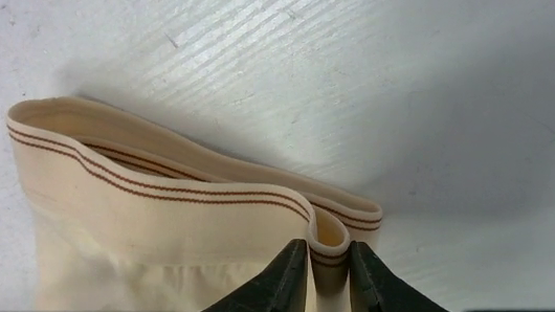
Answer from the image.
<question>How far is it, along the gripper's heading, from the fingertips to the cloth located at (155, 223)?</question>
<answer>17 millimetres</answer>
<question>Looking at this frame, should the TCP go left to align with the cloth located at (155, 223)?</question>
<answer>yes</answer>
